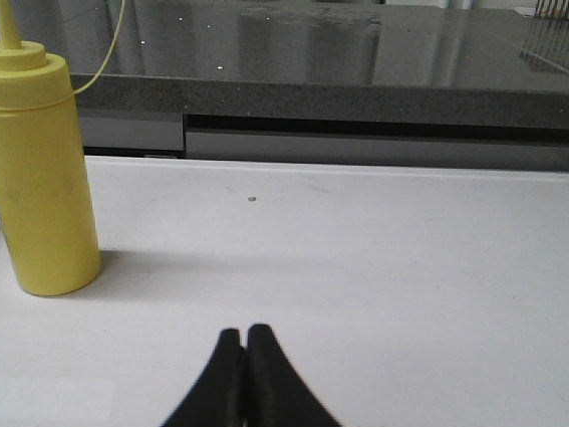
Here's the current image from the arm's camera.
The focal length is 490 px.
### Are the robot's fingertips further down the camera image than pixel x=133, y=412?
No.

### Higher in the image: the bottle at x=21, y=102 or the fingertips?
In the image, the bottle at x=21, y=102 appears higher than the fingertips.

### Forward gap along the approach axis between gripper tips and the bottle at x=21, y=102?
The bottle at x=21, y=102 is 19.7 centimetres ahead.

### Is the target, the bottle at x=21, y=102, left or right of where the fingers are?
The bottle at x=21, y=102? left.

